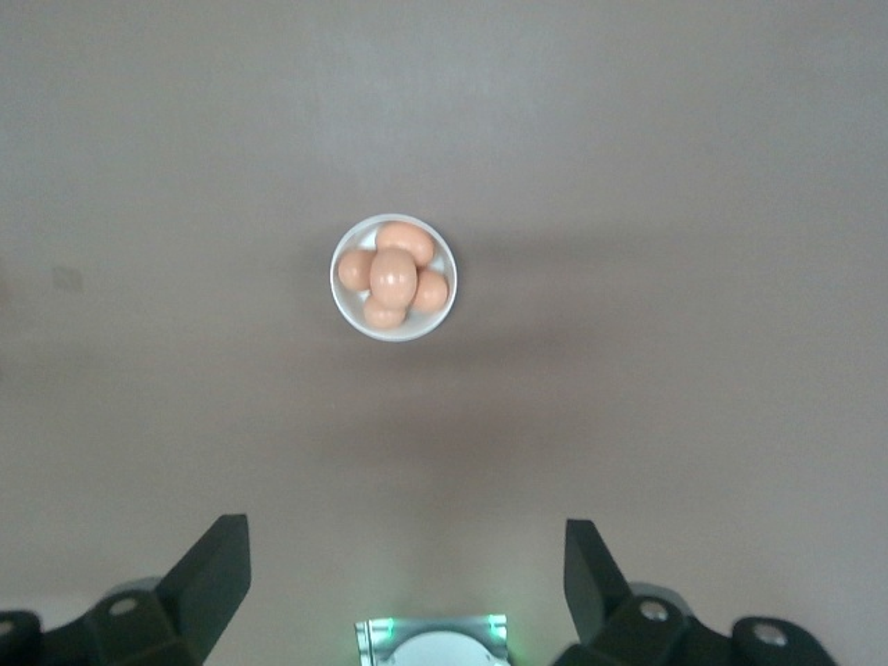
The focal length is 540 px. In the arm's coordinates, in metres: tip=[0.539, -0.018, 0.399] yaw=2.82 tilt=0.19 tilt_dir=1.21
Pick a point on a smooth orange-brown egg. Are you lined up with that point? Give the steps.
Smooth orange-brown egg: at (391, 275)
Spot straight below the gripper: (434, 285)
Gap right in the image ≈ -0.038 m
Gap up in the image ≈ 0.013 m
Image right, in the arm's axes = (cos(yaw), sin(yaw)) = (cos(2.82), sin(2.82)) = (-0.949, 0.316)
Image up, in the arm's axes = (-sin(yaw), cos(yaw)) = (-0.316, -0.949)
Move = gap right × image right + gap up × image up = -0.038 × (-0.949, 0.316) + 0.013 × (-0.316, -0.949) = (0.032, -0.024) m
Target = tip + move = (0.539, -0.018) + (0.032, -0.024) = (0.571, -0.042) m
Length of the move = √(0.032² + (-0.024)²) = 0.040 m
Lined up (within 0.02 m)? 0.040 ≥ 0.02, so no
